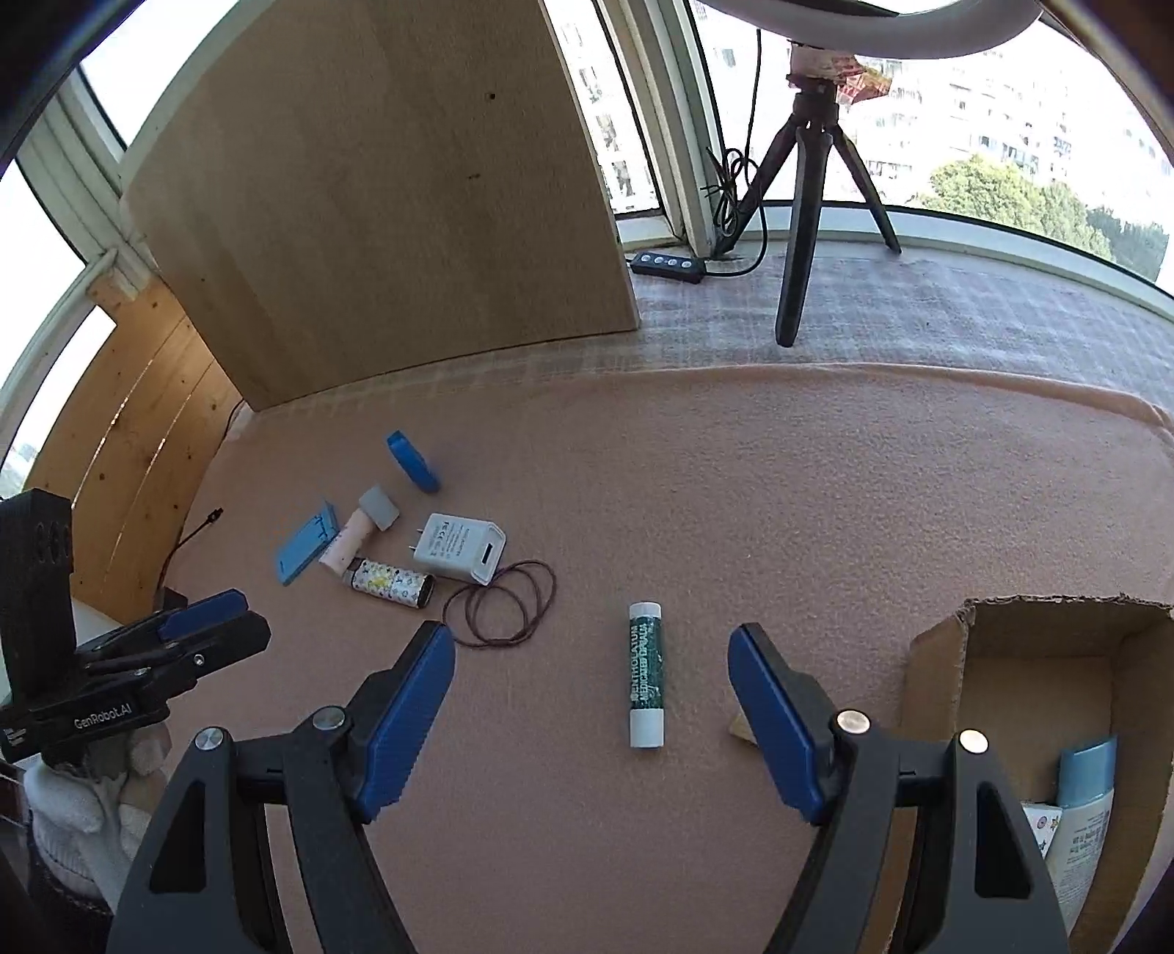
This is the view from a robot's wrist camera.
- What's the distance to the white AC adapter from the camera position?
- 25.3 centimetres
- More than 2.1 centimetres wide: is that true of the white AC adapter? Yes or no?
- yes
